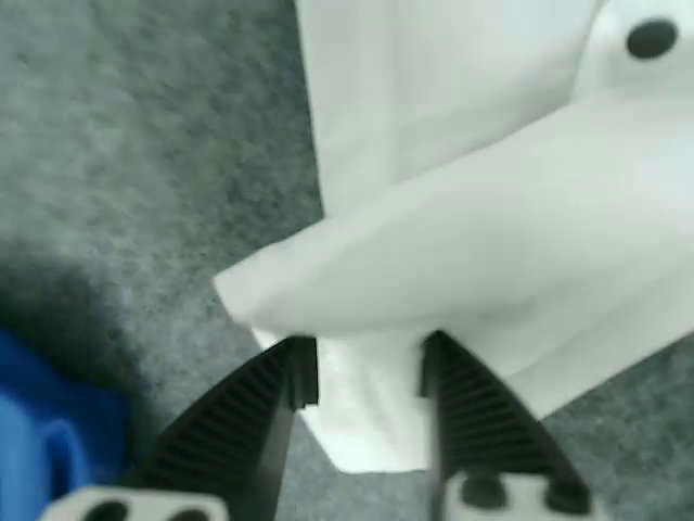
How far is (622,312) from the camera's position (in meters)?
0.13

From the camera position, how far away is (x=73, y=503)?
0.233 feet

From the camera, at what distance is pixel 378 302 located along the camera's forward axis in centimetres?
13.2

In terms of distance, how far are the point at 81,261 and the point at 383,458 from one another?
0.11 meters

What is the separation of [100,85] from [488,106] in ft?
0.32

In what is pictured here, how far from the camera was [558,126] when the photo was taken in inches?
4.61

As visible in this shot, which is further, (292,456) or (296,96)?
(292,456)

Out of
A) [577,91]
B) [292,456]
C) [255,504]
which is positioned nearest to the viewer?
[255,504]

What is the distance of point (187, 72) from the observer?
123 mm

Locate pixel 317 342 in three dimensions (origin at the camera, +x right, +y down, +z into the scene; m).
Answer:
(-0.007, 0.021, 0.129)

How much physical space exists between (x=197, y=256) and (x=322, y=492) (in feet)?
0.28

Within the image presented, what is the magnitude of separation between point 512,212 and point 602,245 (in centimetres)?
2.5

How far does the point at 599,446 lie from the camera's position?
0.467 feet

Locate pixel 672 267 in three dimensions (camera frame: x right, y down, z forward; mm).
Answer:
(83, 1, 124)

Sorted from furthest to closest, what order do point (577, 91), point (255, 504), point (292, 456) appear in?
point (292, 456)
point (577, 91)
point (255, 504)

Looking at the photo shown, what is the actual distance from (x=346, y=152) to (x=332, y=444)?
8.7 cm

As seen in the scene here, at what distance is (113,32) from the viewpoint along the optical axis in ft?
0.40

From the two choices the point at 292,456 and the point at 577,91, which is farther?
the point at 292,456

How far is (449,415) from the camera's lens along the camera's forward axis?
95 millimetres

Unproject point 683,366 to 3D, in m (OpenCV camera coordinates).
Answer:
(0.092, 0.028, 0.132)

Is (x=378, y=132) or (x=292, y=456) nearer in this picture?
(x=378, y=132)

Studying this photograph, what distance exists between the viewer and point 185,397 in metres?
0.15

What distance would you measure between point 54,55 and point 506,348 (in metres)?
0.14
